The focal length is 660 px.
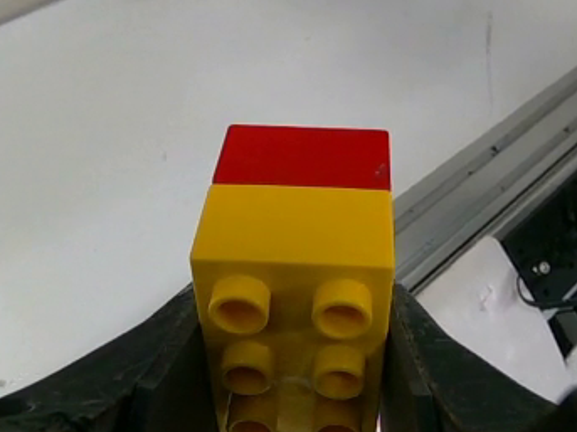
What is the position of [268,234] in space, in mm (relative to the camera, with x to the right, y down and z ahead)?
(-3, 3, 106)

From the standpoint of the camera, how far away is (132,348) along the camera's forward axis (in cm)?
9.9

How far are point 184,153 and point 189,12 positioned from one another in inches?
3.98

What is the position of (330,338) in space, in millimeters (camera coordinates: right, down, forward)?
(7, 21, 114)

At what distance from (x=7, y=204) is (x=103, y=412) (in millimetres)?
340

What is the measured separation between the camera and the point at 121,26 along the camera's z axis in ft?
1.418

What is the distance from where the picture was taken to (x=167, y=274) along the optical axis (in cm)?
41.1

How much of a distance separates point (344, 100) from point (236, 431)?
0.388 meters

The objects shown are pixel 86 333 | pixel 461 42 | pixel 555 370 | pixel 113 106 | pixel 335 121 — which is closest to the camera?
pixel 86 333

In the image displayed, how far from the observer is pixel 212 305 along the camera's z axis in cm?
10.5

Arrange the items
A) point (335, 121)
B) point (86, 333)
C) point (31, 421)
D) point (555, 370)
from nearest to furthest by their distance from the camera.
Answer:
point (31, 421), point (86, 333), point (335, 121), point (555, 370)

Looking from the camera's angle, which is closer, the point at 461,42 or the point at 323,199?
the point at 323,199

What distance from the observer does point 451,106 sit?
1.755ft

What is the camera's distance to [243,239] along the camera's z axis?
10.6 centimetres

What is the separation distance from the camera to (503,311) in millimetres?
504

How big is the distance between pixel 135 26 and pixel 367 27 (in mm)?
182

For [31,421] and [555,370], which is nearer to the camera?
[31,421]

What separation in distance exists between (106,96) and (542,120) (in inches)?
15.17

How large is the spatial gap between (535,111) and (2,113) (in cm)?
43.5

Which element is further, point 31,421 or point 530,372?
point 530,372

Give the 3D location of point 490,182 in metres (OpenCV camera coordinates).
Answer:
(0.171, -0.028, 0.548)

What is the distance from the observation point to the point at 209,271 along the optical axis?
0.105 meters

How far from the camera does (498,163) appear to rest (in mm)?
550
